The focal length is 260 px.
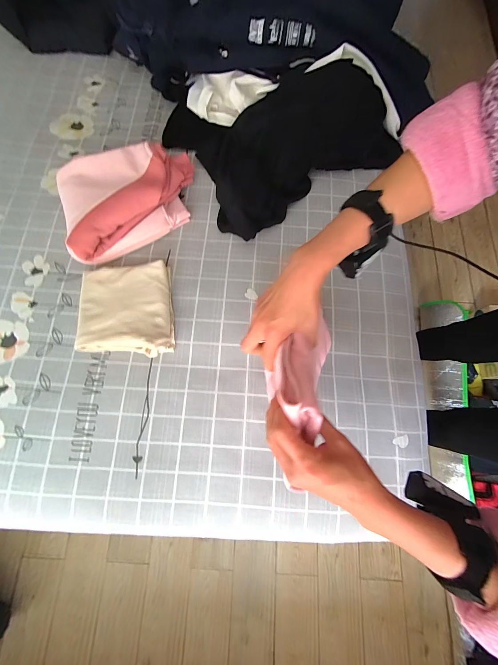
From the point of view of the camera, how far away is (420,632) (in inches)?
34.19

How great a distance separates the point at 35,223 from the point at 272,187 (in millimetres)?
538

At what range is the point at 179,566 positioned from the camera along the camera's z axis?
0.93 metres

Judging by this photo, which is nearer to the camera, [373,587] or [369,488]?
[369,488]

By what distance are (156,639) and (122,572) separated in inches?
8.71

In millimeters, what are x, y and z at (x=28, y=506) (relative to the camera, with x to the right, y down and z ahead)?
(-380, 300, 448)

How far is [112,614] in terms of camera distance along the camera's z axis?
0.84 m

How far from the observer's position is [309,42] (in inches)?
21.49

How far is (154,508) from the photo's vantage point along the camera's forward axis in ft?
1.48

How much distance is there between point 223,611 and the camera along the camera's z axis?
887 millimetres

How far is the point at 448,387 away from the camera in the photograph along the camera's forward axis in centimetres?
100.2

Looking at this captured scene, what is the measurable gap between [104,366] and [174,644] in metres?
0.99

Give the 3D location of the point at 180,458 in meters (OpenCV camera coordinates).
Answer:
(-0.124, 0.227, 0.470)

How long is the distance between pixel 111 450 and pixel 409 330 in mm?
644

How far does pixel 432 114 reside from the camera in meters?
0.27

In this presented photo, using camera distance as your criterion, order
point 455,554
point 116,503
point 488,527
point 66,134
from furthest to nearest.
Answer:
point 66,134 → point 116,503 → point 488,527 → point 455,554

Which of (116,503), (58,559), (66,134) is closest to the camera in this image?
(116,503)

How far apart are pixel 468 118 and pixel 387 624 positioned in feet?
4.48

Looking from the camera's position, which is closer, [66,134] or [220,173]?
[220,173]

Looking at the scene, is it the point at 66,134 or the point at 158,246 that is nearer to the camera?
the point at 158,246

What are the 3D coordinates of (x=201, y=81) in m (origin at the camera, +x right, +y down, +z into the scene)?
(-0.111, -0.590, 0.610)

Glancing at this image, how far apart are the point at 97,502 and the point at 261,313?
1.448ft

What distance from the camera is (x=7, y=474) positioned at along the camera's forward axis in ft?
1.51
